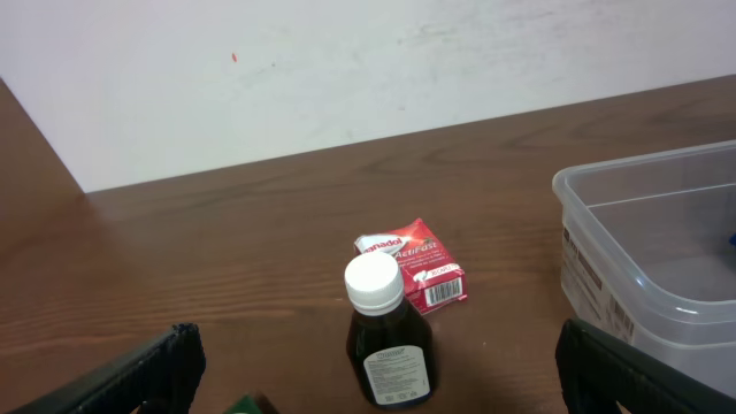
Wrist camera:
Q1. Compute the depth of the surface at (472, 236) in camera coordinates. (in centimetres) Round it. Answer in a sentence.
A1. The camera is separated from the surface at (472, 236) by 37 cm.

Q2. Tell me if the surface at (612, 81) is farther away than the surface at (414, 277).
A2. yes

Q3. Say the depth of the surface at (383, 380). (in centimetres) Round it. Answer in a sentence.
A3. Looking through the camera, the surface at (383, 380) is about 22 cm away.

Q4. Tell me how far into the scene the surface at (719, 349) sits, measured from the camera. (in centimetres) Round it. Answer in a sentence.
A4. The distance between the lens and the surface at (719, 349) is 17 cm.

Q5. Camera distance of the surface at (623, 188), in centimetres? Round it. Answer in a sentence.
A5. The distance from the camera to the surface at (623, 188) comes out to 26 cm.

